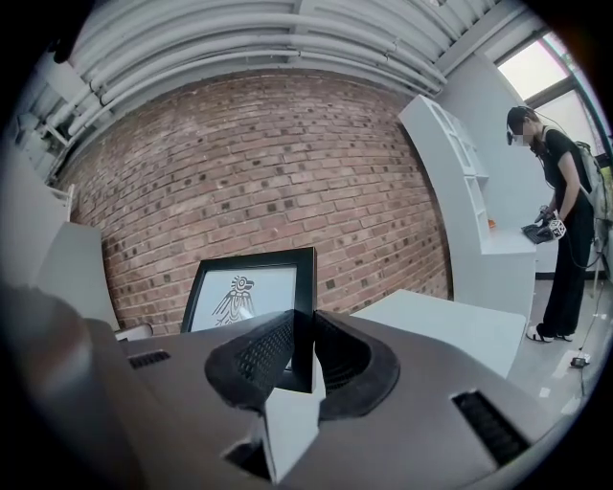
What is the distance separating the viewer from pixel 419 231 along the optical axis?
0.784m

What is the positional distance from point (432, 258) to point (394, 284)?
0.404 metres

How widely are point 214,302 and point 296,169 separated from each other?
0.668m

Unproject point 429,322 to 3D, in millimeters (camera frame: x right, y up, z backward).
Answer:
(435, -275, -376)

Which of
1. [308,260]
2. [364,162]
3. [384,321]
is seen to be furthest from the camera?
[364,162]

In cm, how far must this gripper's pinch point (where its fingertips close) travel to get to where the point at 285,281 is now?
2.8

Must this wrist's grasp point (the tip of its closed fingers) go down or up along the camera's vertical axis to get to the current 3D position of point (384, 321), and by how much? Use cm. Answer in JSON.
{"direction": "down", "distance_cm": 25.4}

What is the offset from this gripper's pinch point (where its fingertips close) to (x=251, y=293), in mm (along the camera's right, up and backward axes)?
(-44, 6, -20)

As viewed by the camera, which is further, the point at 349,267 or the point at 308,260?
the point at 349,267

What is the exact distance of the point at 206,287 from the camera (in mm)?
139

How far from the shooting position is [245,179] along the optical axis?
599 mm

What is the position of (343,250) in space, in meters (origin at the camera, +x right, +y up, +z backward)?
(0.179, -0.031, -0.668)

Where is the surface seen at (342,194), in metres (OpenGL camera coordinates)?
(0.185, 0.244, -0.689)

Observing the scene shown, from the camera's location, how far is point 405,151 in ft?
2.720

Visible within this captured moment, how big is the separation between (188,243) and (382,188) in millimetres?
1032

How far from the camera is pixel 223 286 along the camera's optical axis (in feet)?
0.444

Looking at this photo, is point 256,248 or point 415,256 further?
point 415,256

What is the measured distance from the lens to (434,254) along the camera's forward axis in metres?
0.806

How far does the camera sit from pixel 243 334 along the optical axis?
0.070m

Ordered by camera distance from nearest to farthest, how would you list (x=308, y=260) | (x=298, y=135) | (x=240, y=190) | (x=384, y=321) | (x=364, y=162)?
(x=308, y=260)
(x=384, y=321)
(x=240, y=190)
(x=298, y=135)
(x=364, y=162)

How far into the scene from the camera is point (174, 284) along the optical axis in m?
0.503

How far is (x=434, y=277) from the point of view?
31.32 inches

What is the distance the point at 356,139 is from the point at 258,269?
96.6cm

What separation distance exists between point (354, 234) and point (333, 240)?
117 mm

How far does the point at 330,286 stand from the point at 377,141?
0.956 meters

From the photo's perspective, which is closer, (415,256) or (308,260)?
(308,260)

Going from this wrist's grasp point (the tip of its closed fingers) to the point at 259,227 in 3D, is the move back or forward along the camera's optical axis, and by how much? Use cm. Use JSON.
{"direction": "forward", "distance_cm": 49.3}
